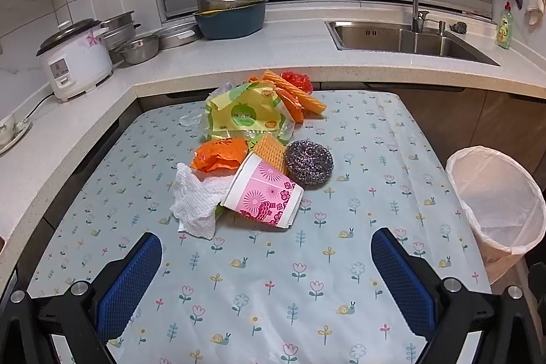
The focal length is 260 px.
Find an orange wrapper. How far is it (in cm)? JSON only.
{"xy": [217, 153], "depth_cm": 32.1}
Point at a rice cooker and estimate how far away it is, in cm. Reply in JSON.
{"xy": [74, 56], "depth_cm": 59.0}
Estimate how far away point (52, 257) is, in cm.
30.9
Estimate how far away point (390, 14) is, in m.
0.903
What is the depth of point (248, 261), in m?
0.292
